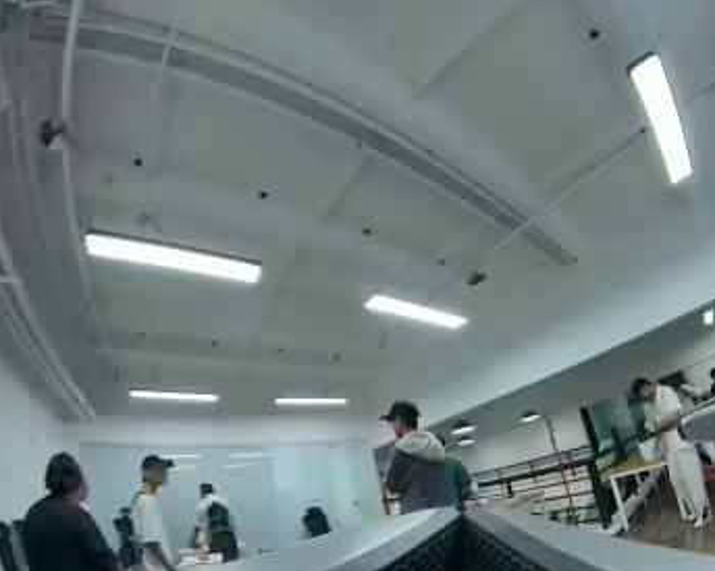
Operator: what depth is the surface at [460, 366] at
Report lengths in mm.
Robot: about 4736 millimeters
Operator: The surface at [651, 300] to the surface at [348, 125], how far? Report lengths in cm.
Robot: about 343.5 centimeters
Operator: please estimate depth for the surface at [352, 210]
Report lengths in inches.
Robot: about 123.9 inches
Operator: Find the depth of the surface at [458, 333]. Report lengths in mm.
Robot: about 4923 millimeters
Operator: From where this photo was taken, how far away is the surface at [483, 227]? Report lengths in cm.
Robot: about 327.4 centimeters
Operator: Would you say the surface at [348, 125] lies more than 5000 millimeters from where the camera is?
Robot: no
